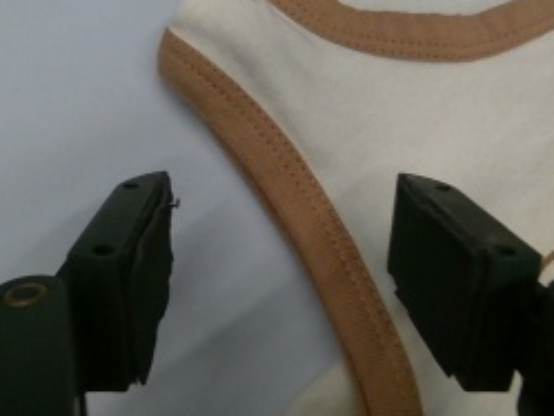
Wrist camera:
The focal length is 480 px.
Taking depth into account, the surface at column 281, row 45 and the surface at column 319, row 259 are 60 mm apart.
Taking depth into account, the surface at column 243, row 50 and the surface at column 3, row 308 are 92 mm apart.
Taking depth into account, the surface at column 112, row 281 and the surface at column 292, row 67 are 83 mm apart.
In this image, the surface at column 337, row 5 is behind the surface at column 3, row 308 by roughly 73 mm.
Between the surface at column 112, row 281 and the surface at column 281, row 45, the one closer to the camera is the surface at column 112, row 281.
